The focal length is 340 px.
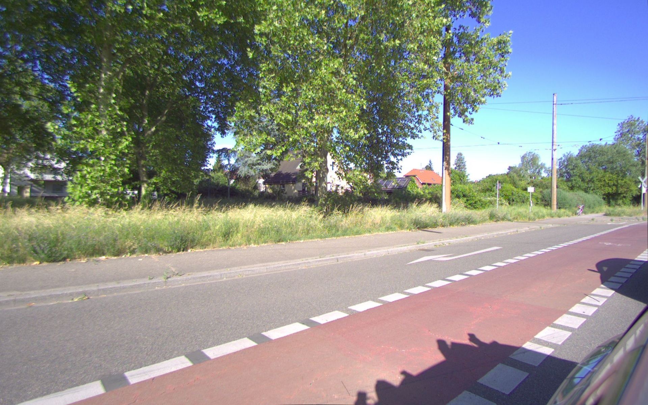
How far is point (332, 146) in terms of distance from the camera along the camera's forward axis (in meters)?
12.0

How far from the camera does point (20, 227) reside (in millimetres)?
7201

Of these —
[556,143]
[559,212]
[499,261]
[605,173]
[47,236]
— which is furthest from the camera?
[605,173]

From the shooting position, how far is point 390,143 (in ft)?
57.9

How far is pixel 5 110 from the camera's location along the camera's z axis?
87.6ft

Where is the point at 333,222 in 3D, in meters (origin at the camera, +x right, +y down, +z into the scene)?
(0.49, 0.82, 11.93)

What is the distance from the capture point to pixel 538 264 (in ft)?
25.4

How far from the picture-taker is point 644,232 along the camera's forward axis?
51.1 feet

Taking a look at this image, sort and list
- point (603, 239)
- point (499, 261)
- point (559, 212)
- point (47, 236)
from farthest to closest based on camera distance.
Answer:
point (559, 212), point (603, 239), point (499, 261), point (47, 236)

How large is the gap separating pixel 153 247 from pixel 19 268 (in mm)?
2382

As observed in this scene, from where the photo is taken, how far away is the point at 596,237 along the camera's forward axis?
13.5 m

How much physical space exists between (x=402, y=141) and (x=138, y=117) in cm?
1725

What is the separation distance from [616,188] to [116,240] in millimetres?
63296

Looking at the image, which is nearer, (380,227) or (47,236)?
(47,236)

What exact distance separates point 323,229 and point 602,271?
7384mm

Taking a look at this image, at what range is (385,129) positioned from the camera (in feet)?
58.6

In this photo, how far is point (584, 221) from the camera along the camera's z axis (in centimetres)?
2278

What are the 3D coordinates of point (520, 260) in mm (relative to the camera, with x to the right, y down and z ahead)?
(5038, 1476, 8395)

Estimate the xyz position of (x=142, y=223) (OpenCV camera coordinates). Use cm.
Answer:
(-444, 60, 843)

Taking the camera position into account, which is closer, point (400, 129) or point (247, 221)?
point (247, 221)

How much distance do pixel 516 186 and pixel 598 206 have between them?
14209mm

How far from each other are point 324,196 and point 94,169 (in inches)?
370
